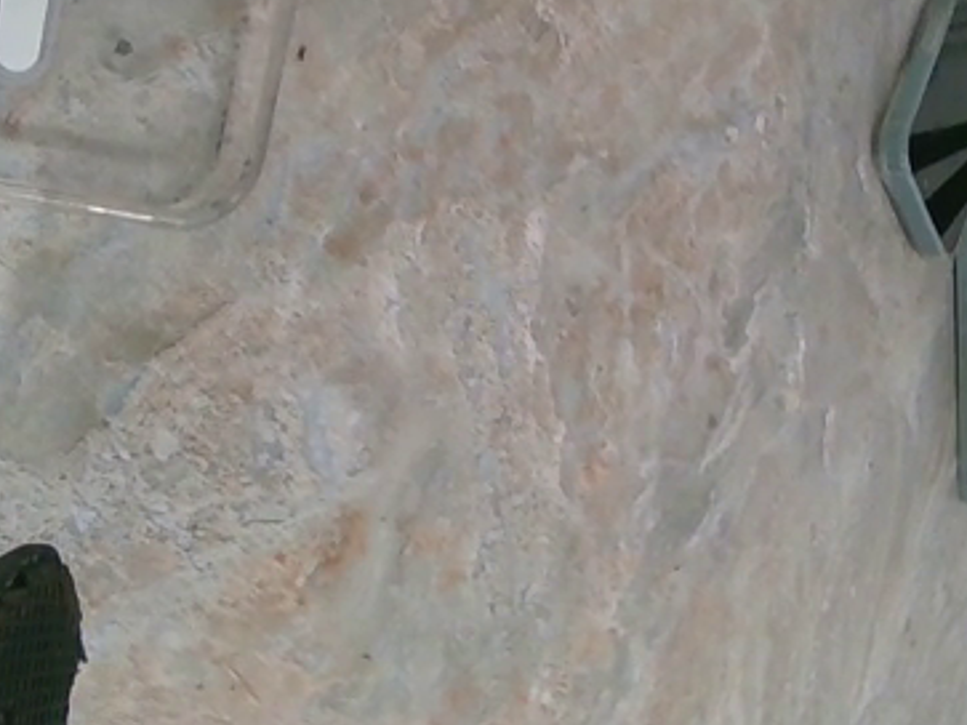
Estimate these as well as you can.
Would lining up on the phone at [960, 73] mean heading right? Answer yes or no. Yes
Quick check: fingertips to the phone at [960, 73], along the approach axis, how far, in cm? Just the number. 31.2
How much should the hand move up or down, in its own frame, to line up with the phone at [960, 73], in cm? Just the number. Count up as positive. -5.3
